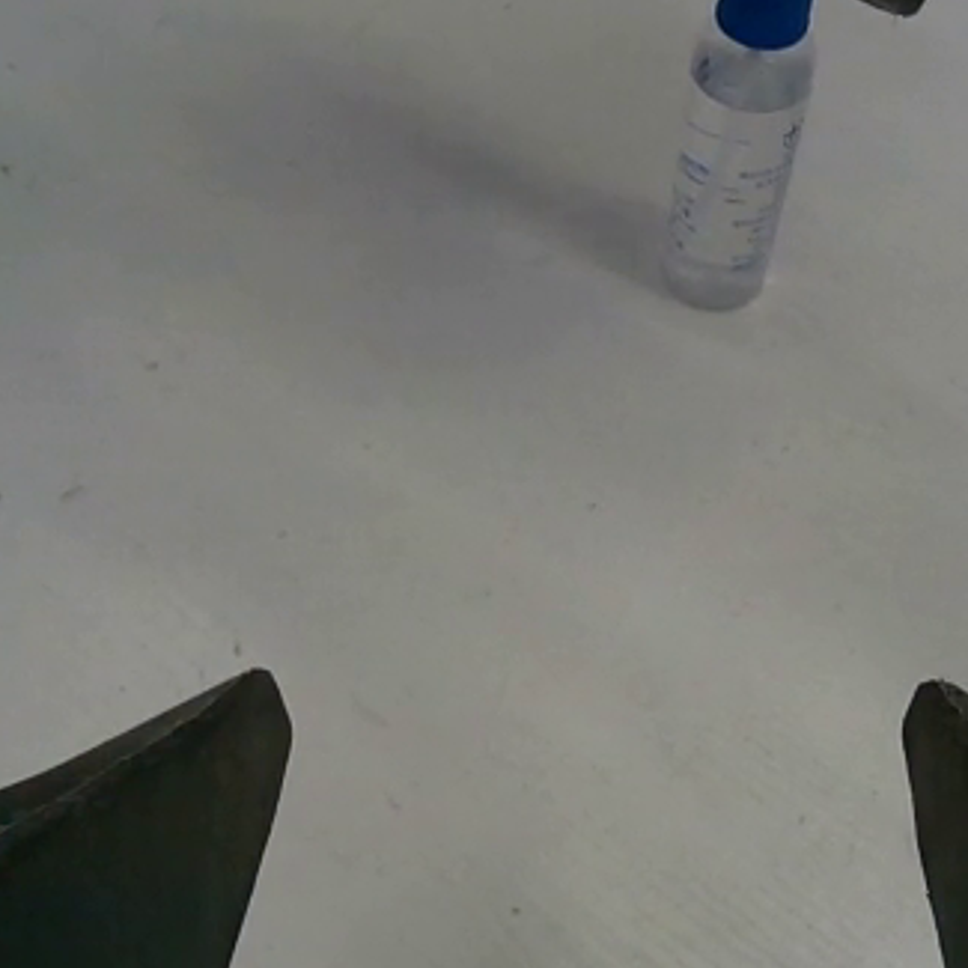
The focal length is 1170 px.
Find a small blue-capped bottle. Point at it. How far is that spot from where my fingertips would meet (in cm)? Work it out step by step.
Where the fingertips would meet: at (591, 711), depth ≈ 14.9 cm
Small blue-capped bottle: at (755, 49), depth ≈ 27.9 cm
Ahead = object depth − fingertip depth = 27.9 − 14.9 = 13.0 cm
Right of the fingertips ≈ 3.4 cm
Down from the fingertips ≈ -14.5 cm
Total distance = √(ahead² + right² + down²) = √(13.0² + 3.4² + (-14.5)²) = 19.8 cm
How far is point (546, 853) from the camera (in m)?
0.276
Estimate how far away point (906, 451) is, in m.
0.337
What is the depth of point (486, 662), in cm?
29.7
